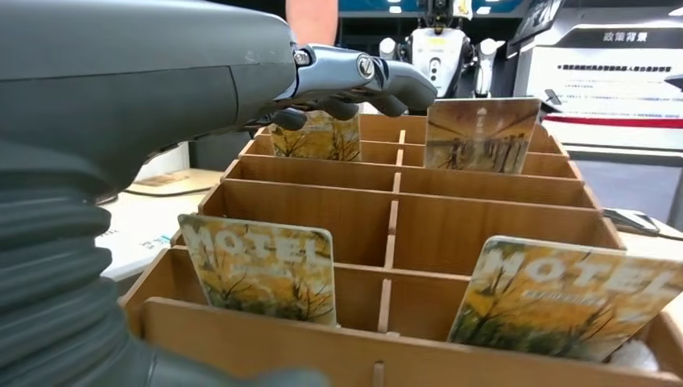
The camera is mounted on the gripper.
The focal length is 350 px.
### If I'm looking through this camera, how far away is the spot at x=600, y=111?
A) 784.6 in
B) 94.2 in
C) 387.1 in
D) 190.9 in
B) 94.2 in

